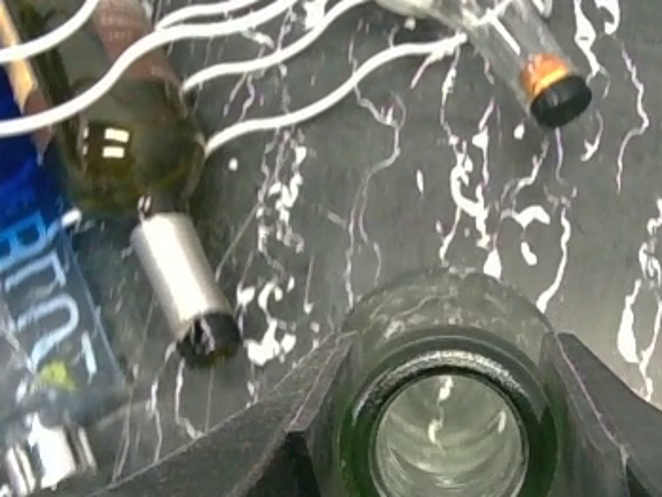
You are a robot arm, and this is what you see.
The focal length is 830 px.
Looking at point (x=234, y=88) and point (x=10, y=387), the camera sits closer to point (x=10, y=387).
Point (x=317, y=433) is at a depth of 4.1 inches.
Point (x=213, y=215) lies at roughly 17.9 inches from the camera.
